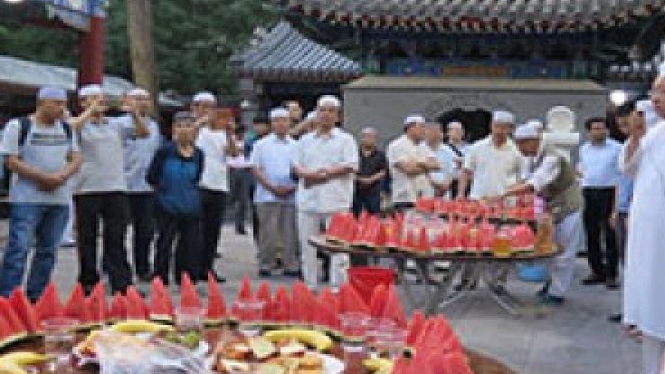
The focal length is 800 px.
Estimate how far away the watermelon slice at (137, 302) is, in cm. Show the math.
Edges: (133, 285), (133, 319)
Real size ≈ 11.7 cm
Apparent size = 319 - 285 = 34 px
Depth = focal length · real size / apparent size = 800 · 11.7 / 34 = 275.3 cm
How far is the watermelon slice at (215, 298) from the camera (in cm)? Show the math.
Edges: (212, 278), (219, 323)
Real size ≈ 16.3 cm
Apparent size = √((219 - 212)² + (323 - 278)²) = 46 px
Depth = focal length · real size / apparent size = 800 · 16.3 / 46 = 283.5 cm
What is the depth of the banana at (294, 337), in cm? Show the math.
Edges: (264, 332), (333, 345)
Real size ≈ 22.6 cm
Apparent size = √((333 - 264)² + (345 - 332)²) = 70 px
Depth = focal length · real size / apparent size = 800 · 22.6 / 70 = 258.3 cm
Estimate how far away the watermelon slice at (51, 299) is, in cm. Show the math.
Edges: (47, 285), (59, 316)
Real size ≈ 10.8 cm
Apparent size = √((59 - 47)² + (316 - 285)²) = 33 px
Depth = focal length · real size / apparent size = 800 · 10.8 / 33 = 261.8 cm
